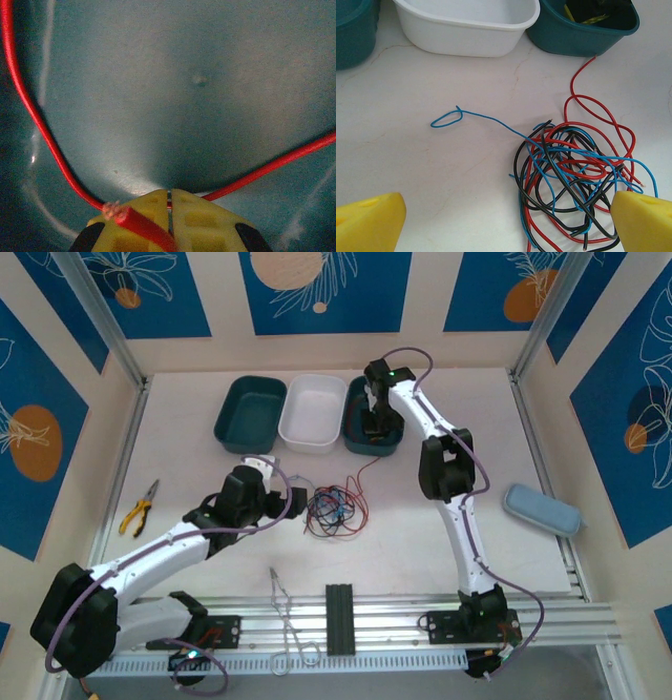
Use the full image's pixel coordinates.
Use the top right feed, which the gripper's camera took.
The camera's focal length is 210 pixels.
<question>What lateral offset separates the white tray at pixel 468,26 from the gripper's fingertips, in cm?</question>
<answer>Left 3.8 cm</answer>
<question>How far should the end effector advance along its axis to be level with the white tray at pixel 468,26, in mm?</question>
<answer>152 mm</answer>
